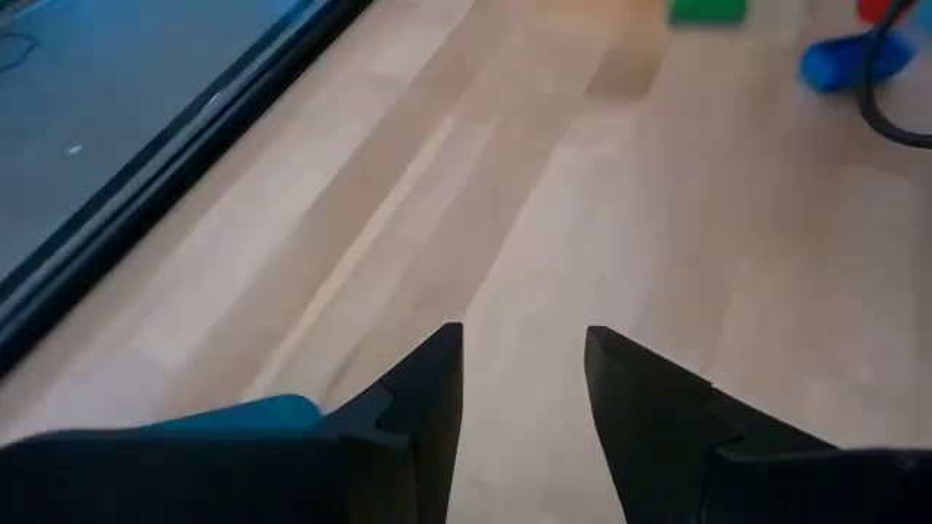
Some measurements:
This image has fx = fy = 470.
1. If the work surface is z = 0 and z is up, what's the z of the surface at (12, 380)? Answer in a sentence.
Its height is 0.0 in.
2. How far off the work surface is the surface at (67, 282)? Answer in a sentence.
It's 0.6 in up.
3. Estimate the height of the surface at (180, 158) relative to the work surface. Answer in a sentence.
Its height is 0.7 in.
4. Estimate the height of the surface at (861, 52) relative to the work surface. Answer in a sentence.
Its height is 0.9 in.
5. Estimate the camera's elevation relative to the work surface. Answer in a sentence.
It's 10.4 in up.
